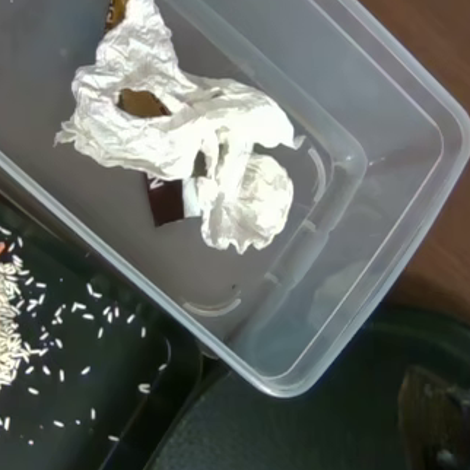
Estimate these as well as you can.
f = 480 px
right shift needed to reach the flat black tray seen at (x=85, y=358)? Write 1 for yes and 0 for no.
0
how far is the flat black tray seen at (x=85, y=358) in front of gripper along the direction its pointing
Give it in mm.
158 millimeters
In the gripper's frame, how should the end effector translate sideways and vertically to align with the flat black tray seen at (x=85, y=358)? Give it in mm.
left by 53 millimeters, then down by 131 millimeters
